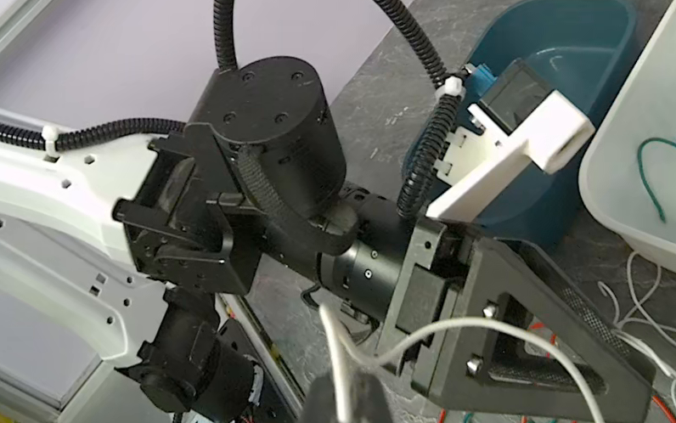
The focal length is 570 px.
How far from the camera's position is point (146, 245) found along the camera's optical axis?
0.338 metres

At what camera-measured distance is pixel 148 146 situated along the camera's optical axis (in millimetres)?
353

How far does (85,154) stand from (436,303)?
9.10 inches

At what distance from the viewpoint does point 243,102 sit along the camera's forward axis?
27.3cm

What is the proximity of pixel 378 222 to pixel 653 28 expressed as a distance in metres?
0.407

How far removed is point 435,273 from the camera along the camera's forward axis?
265 mm

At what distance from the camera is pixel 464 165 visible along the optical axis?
270mm

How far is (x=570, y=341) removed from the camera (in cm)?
24.6

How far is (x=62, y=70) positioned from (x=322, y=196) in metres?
0.594

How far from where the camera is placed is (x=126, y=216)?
331 mm

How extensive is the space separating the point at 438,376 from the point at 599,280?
0.251 meters

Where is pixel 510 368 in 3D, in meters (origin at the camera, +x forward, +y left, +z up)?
(0.258, -0.073, -0.058)

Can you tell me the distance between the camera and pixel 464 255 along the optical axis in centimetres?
27.0

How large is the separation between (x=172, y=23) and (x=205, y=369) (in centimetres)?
44.5

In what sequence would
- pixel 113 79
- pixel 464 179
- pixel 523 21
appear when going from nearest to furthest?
1. pixel 464 179
2. pixel 523 21
3. pixel 113 79

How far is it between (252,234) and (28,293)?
0.240m

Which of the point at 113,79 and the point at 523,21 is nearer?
the point at 523,21

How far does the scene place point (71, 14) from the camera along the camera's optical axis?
2.338 ft

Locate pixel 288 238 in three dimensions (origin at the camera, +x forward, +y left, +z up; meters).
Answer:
(0.312, 0.026, -0.011)

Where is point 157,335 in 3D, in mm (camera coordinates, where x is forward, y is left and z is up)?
(529, 156, -94)

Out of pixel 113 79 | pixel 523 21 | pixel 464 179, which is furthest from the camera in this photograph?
pixel 113 79

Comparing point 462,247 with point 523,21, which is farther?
point 523,21
